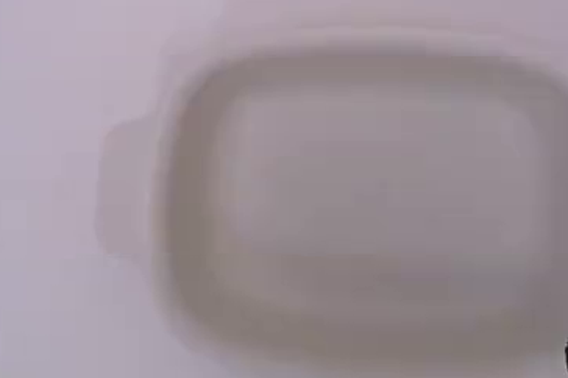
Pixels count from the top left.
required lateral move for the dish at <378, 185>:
Right
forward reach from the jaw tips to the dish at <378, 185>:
0.18 meters
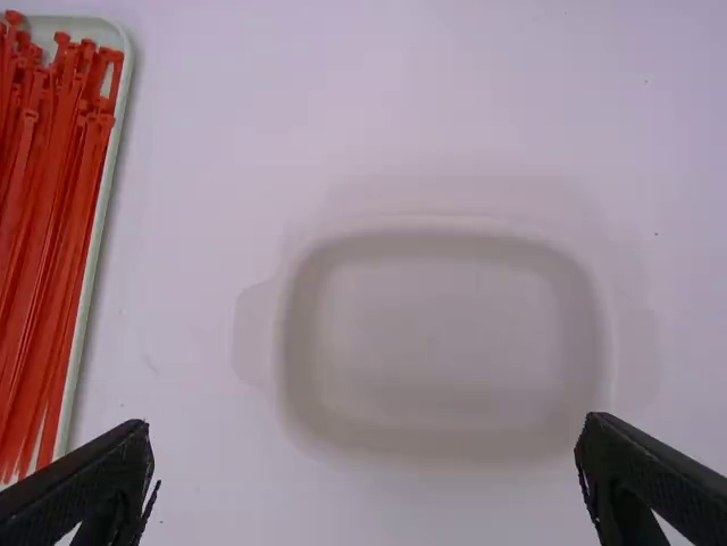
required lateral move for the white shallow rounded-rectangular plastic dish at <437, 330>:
Right
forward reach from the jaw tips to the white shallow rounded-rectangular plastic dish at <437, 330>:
0.18 meters
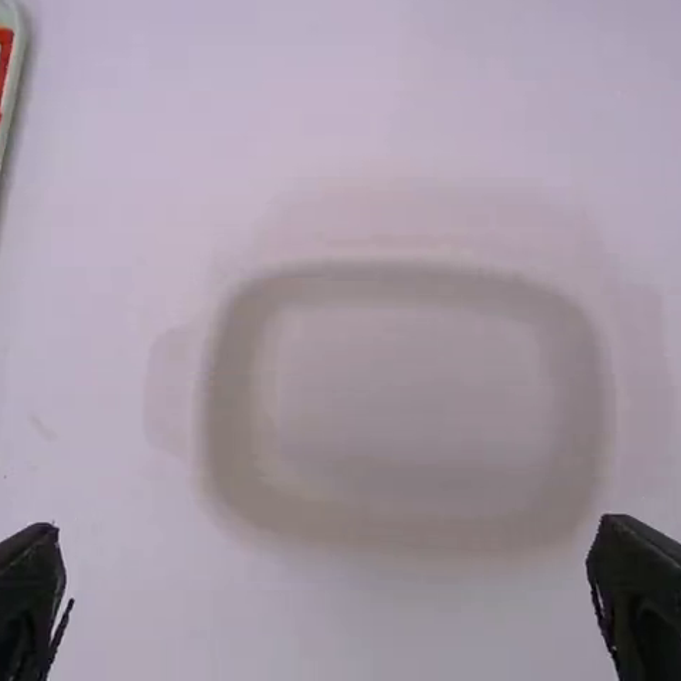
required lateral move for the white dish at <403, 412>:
Right
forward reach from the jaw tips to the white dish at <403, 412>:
0.18 meters
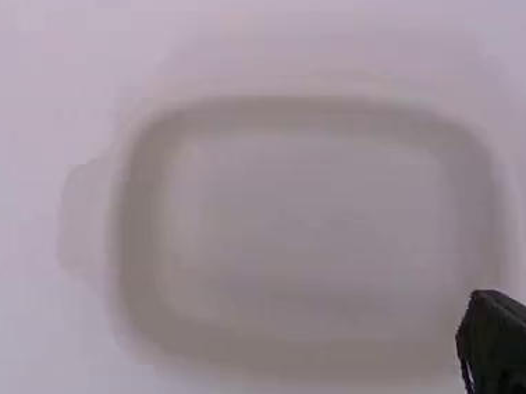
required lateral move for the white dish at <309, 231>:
Right
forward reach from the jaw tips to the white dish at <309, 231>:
0.17 meters
